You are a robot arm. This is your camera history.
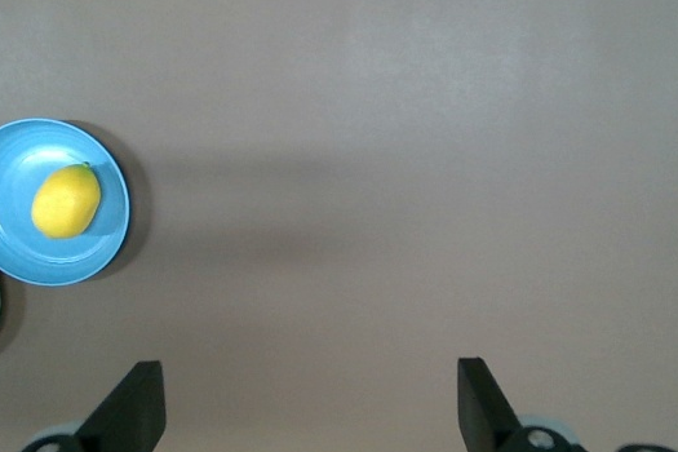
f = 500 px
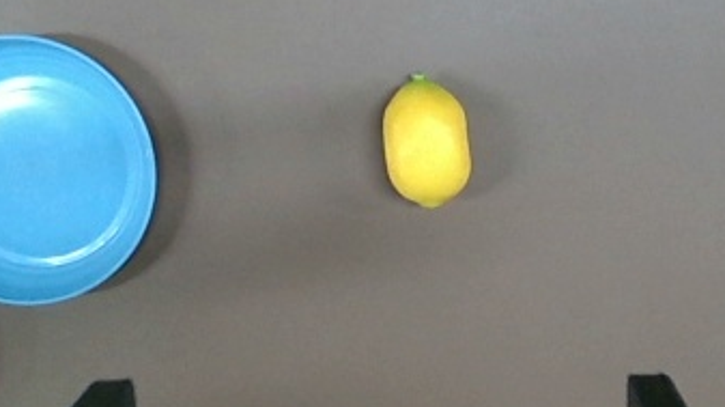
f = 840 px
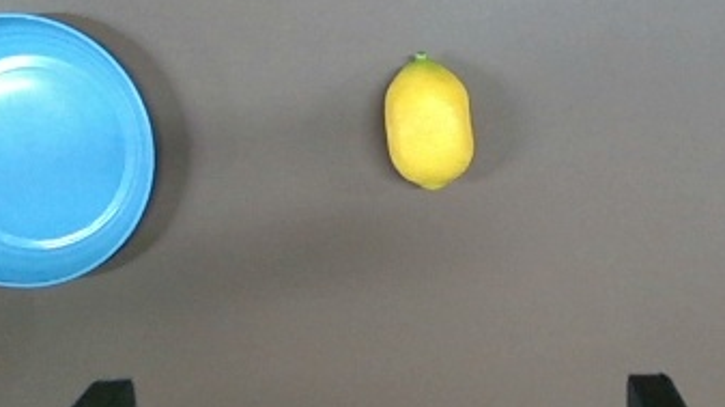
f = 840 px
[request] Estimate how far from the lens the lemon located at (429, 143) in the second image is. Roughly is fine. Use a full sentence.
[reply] The camera is separated from the lemon located at (429, 143) in the second image by 56 cm.
